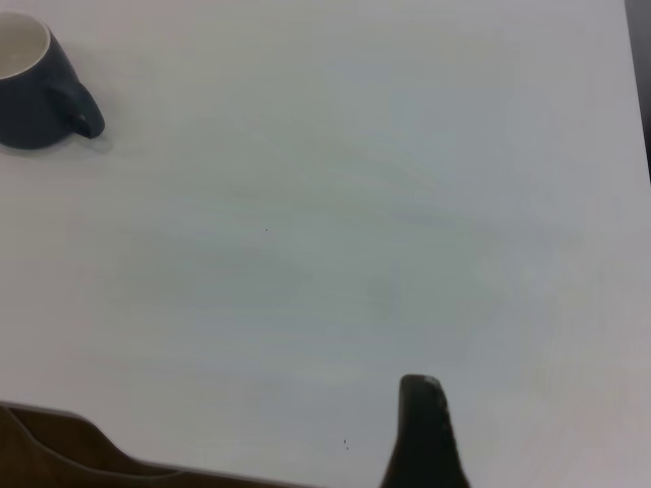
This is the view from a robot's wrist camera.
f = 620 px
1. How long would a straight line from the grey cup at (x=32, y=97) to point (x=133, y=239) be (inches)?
Around 5.4 in.
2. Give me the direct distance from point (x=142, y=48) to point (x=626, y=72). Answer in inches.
They're about 19.4 in apart.
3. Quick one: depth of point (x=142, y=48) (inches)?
24.6 in, roughly.
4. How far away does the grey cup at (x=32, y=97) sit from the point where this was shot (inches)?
Looks like 19.6 in.
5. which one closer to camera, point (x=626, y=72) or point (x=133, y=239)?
Point (x=133, y=239) is closer.
